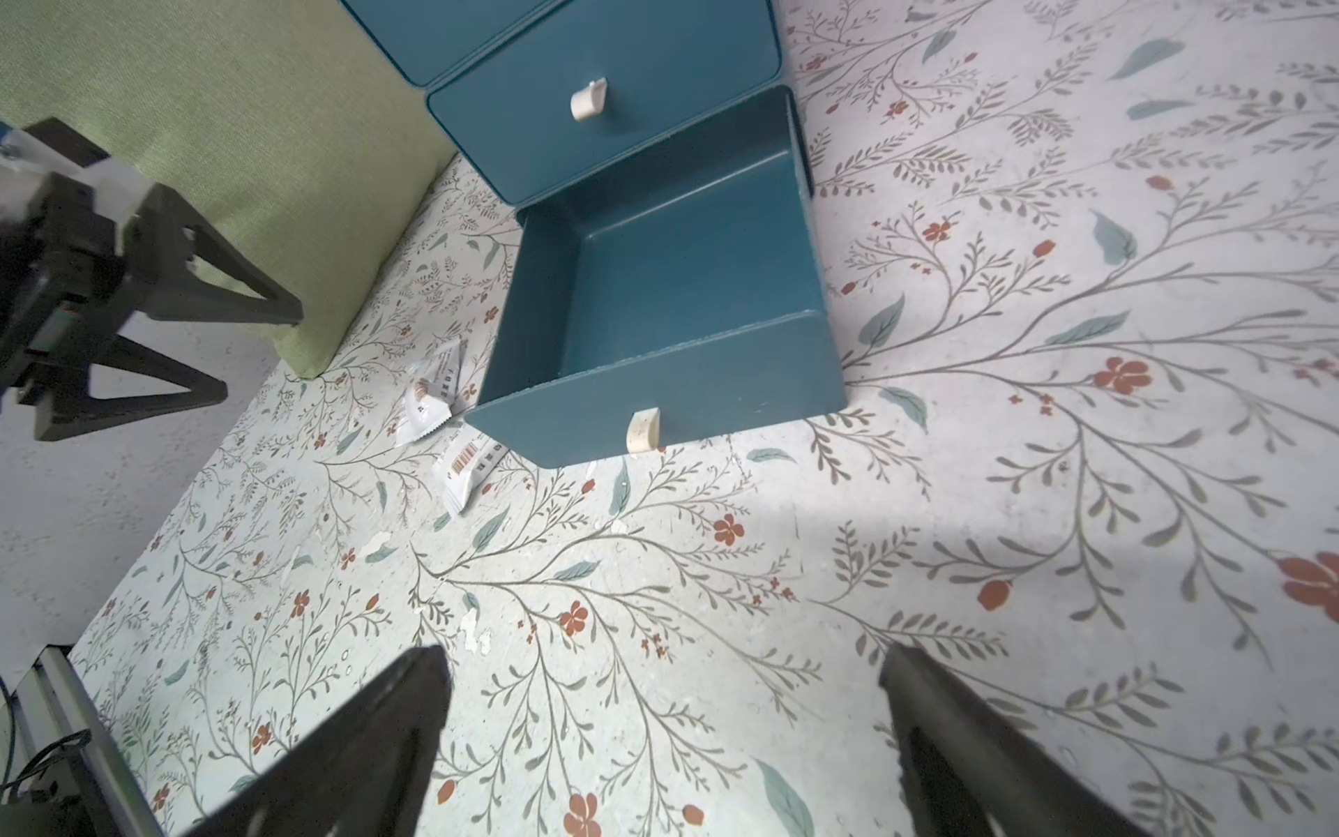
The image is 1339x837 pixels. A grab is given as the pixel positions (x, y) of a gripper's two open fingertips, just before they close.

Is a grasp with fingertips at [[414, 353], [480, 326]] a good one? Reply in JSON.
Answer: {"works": false, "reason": "misses"}

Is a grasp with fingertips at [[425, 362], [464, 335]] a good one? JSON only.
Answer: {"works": false, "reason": "slips"}

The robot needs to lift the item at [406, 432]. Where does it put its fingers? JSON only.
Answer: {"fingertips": [[390, 420], [464, 382]]}

